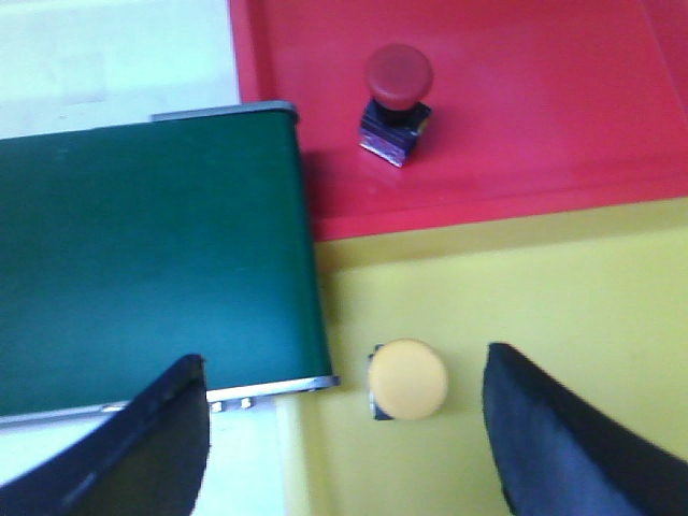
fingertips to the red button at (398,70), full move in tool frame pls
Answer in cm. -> right by 2.8 centimeters, then up by 5.8 centimeters, then forward by 21.3 centimeters
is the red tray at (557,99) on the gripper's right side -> yes
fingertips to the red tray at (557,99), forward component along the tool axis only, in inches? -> 11.7 inches
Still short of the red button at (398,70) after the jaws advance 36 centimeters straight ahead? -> no
